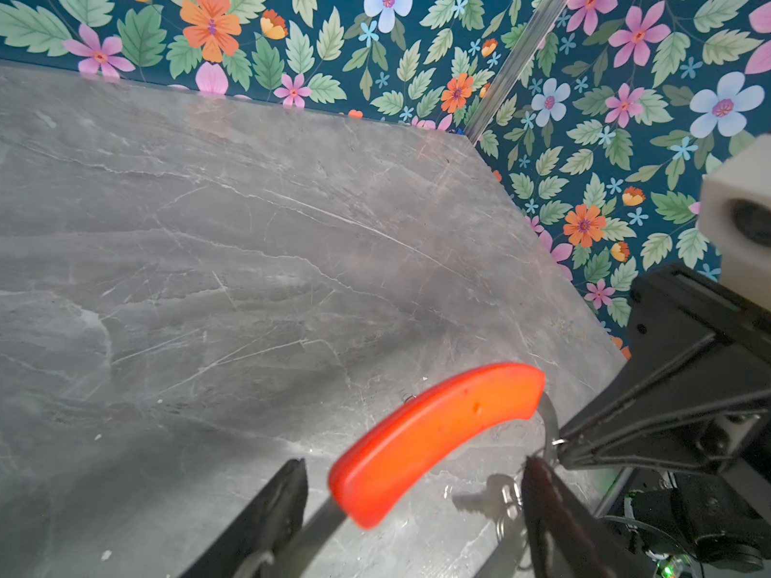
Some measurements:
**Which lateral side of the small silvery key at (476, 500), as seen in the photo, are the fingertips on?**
left

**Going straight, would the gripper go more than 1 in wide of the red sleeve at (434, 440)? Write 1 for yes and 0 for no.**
0

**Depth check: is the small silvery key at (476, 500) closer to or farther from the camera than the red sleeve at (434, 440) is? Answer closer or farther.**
farther

